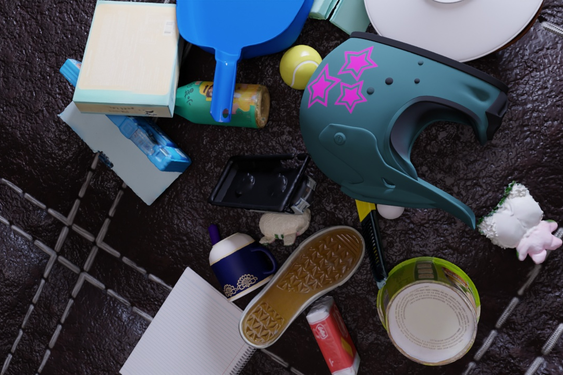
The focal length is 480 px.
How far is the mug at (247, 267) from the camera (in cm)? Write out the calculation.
Opposite edges: (212, 224), (247, 294)
Physical size parallel to the image plane: about 12.2 cm
Apparent size = sqrt((247 - 212)^2 + (294 - 224)^2) = 78 px
Depth = focal length * physical size / apparent size = 480 * 12.2 / 78 = 75.1 cm
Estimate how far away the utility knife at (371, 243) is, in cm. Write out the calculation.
Opposite edges: (365, 201), (380, 288)
Physical size parallel to the image plane: about 13.2 cm
Apparent size = sqrt((380 - 365)^2 + (288 - 201)^2) = 88 px
Depth = focal length * physical size / apparent size = 480 * 13.2 / 88 = 72.0 cm
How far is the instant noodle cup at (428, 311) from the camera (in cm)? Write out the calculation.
Opposite edges: (428, 256), (428, 365)
Physical size parallel to the image plane: about 15.5 cm
Apparent size = 365 - 256 = 109 px
Depth = focal length * physical size / apparent size = 480 * 15.5 / 109 = 68.3 cm
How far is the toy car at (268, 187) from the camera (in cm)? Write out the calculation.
Opposite edges: (219, 179), (316, 185)
Physical size parallel to the image plane: about 14.5 cm
Apparent size = sqrt((316 - 219)^2 + (185 - 179)^2) = 97 px
Depth = focal length * physical size / apparent size = 480 * 14.5 / 97 = 71.8 cm
